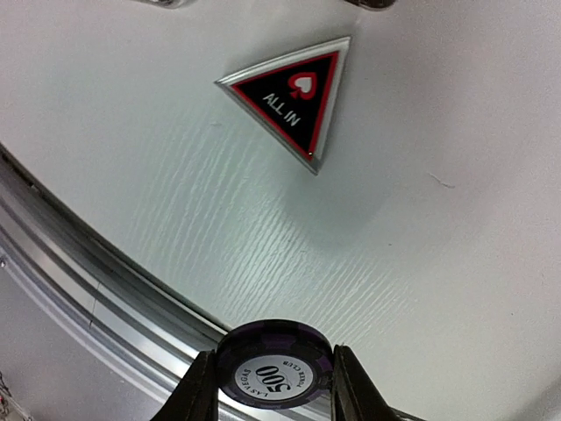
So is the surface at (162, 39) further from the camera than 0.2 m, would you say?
nope
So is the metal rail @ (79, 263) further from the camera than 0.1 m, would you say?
yep
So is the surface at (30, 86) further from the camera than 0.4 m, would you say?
nope
